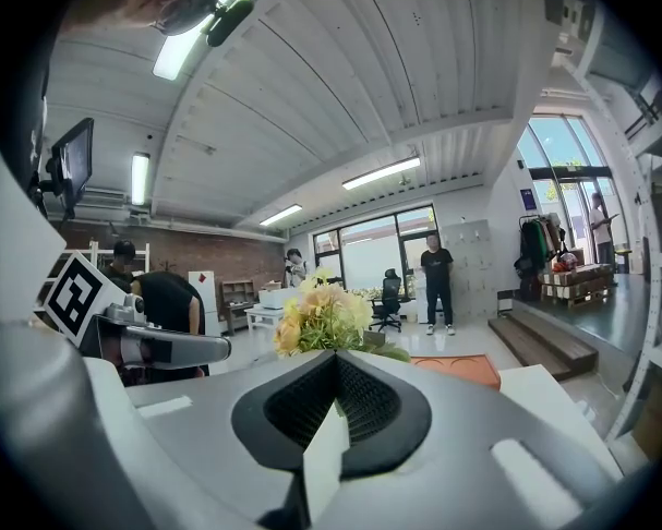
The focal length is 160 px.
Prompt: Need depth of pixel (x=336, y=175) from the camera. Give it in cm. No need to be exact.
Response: It's about 265 centimeters away.

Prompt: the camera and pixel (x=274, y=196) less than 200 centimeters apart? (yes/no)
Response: No.

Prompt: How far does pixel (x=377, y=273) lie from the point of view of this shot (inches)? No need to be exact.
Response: Approximately 158 inches.

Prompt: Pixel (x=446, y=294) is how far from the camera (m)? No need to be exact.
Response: About 2.21 meters.

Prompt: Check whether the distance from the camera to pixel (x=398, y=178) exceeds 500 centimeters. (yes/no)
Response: No.

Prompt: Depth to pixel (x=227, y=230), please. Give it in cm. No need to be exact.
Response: I'd say 350 centimeters.

